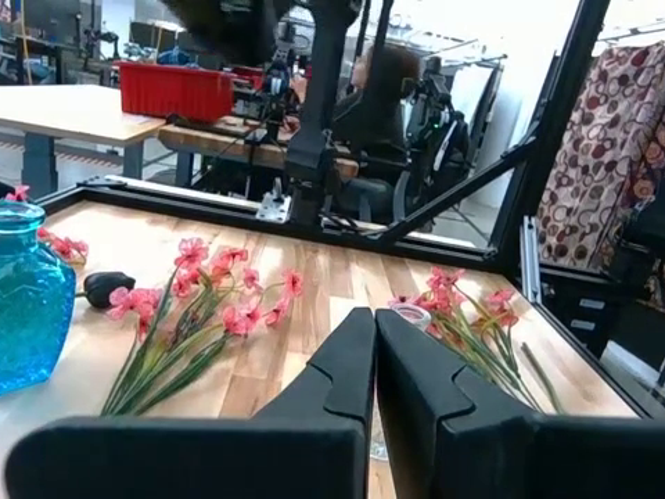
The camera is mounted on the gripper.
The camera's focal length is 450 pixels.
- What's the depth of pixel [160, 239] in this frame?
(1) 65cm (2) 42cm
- 1
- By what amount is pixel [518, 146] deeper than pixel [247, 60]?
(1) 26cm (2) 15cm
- 1
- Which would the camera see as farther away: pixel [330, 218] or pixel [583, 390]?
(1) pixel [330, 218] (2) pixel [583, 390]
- 1
